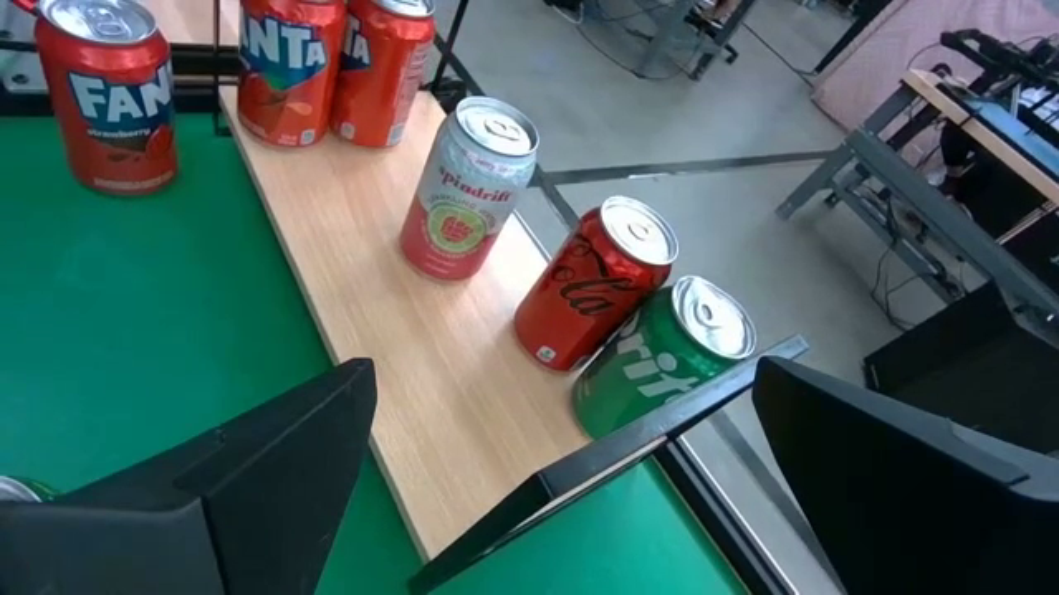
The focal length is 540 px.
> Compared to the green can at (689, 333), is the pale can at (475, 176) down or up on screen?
up
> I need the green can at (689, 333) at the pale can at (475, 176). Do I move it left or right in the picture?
left
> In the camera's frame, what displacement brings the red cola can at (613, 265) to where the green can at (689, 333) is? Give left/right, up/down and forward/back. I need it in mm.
right 36, down 37 and back 26
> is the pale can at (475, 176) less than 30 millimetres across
no
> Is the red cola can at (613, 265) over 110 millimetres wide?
no
